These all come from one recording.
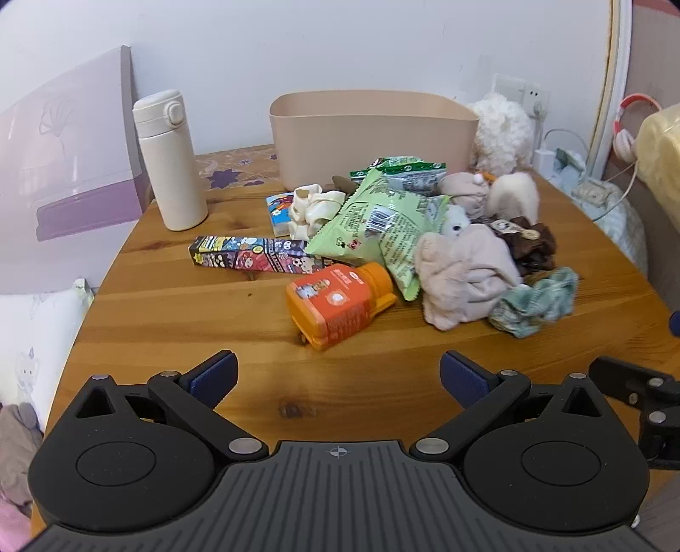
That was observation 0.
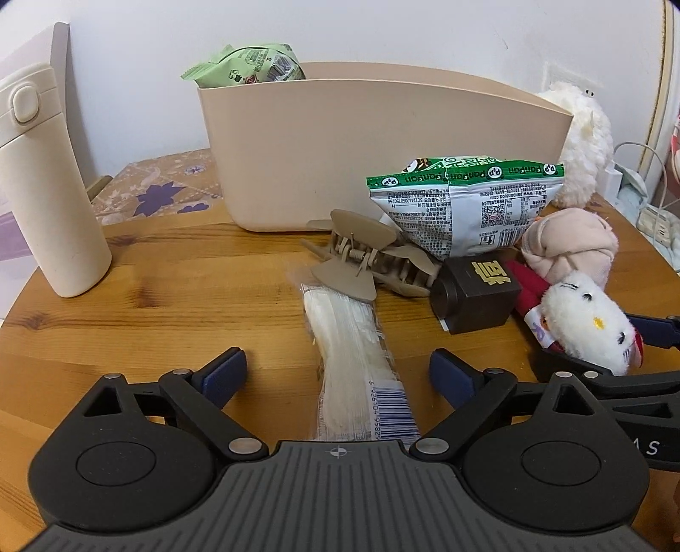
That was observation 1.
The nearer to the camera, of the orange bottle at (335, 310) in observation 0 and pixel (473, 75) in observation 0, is the orange bottle at (335, 310) in observation 0.
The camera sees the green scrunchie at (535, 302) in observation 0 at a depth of 19.7 cm.
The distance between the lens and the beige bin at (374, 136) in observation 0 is 36.1 cm.
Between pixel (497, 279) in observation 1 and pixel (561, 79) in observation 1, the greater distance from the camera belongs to pixel (561, 79) in observation 1.
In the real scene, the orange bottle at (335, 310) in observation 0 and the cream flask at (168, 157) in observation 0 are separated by 26.6 cm, point to point.
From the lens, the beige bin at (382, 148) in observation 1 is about 18.2 cm away.
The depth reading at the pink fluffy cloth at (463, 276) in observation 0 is 22.2 cm.
